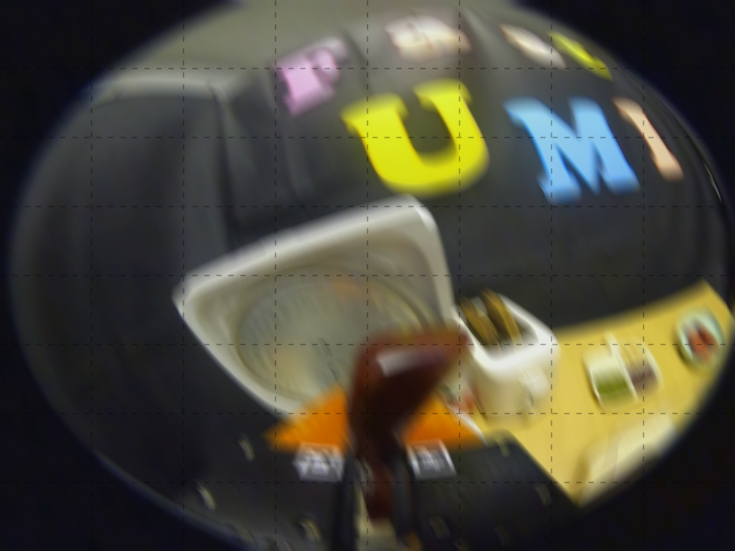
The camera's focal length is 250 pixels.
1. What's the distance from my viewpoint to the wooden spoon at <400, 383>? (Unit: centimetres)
5.6
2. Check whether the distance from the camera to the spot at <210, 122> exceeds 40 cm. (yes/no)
Yes
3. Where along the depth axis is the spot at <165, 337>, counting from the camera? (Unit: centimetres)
70.1
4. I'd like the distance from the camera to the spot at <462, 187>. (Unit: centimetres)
50.4
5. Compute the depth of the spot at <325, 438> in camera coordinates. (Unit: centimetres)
7.7
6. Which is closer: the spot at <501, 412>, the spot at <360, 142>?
spot at <501, 412>
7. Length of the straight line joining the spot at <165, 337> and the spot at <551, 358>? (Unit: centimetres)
115.3
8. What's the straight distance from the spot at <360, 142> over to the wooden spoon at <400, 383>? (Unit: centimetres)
64.0
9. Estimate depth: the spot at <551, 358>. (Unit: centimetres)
23.4
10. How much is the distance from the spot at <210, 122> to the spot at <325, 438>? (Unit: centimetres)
112.0
